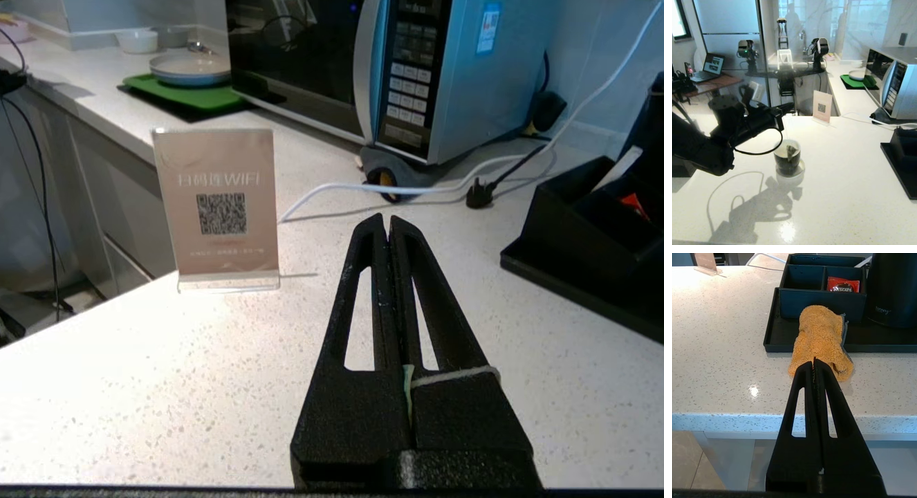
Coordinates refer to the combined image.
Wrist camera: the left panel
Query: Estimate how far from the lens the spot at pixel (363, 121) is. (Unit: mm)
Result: 675
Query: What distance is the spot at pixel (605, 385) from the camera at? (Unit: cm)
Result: 36.7
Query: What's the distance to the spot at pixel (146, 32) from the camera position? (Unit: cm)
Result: 131.9
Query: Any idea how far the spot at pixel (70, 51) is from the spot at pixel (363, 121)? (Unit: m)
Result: 1.022
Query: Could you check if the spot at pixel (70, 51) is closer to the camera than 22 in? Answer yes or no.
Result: no
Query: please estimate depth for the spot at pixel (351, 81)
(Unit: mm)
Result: 667
